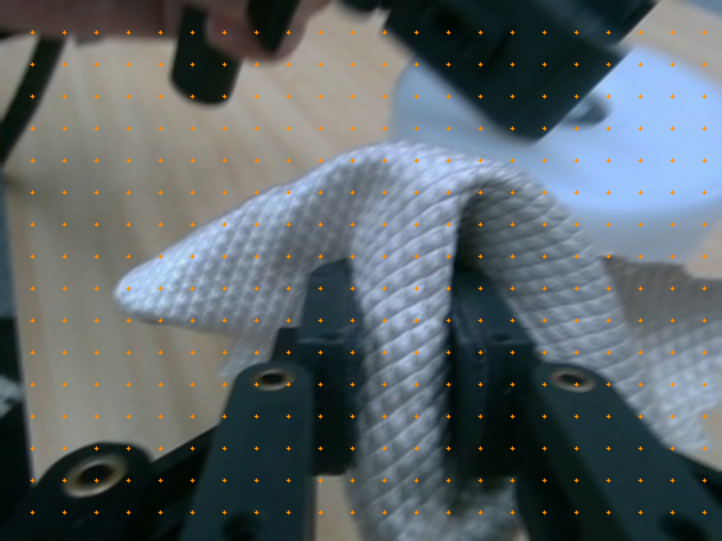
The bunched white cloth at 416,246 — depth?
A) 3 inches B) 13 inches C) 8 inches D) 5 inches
A
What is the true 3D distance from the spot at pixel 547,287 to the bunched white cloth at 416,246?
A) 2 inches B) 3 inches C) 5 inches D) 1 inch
D
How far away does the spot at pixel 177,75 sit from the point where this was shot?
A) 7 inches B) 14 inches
A
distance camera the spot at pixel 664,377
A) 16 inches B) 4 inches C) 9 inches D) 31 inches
B
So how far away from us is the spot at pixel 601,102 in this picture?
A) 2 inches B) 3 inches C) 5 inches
C
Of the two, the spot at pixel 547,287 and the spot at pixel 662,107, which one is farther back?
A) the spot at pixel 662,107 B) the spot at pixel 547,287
A
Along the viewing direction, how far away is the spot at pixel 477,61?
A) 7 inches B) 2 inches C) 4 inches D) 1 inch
C
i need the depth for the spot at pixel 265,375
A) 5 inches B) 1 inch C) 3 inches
C
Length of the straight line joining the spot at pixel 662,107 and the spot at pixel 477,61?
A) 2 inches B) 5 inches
A
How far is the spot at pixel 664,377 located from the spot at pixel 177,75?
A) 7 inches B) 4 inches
A
